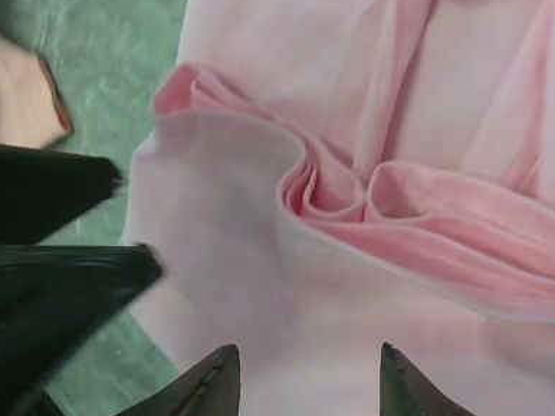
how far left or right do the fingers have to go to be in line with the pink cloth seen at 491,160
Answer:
Right 6.0cm.
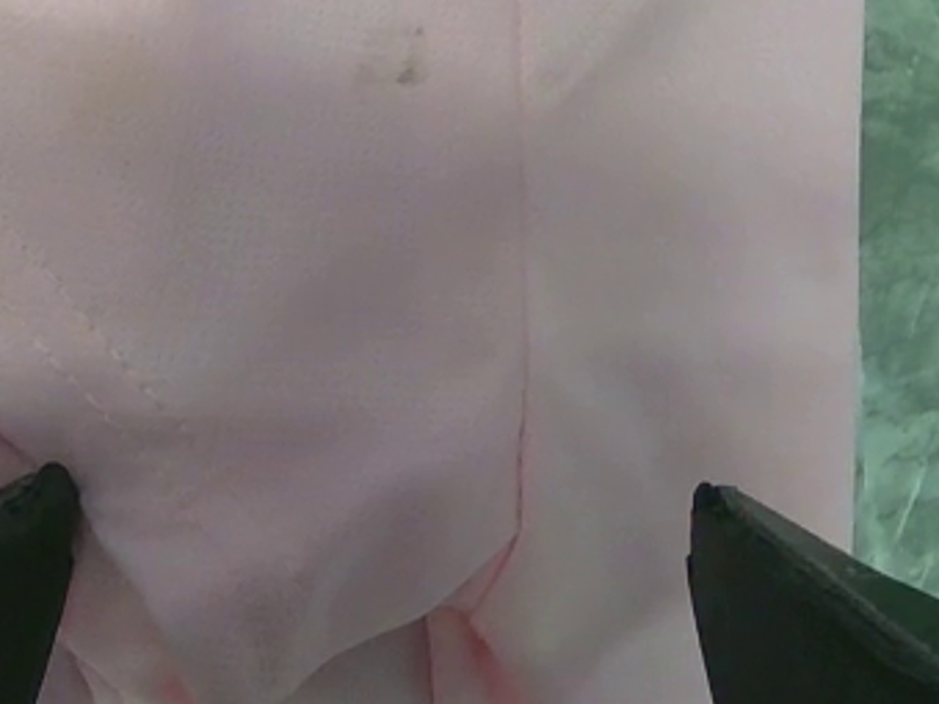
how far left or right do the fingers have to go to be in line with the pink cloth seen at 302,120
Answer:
Left 1.1cm.
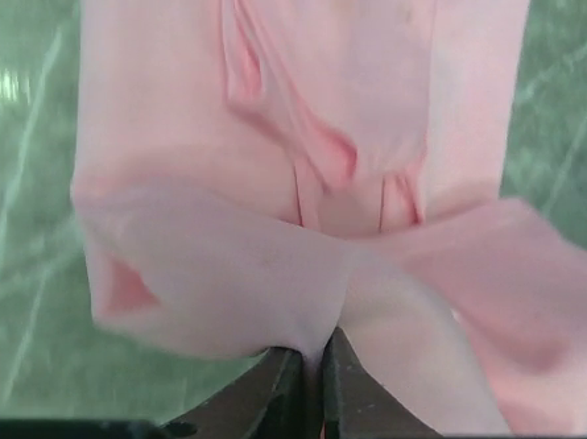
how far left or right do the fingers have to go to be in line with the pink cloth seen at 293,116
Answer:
Left 1.6cm.
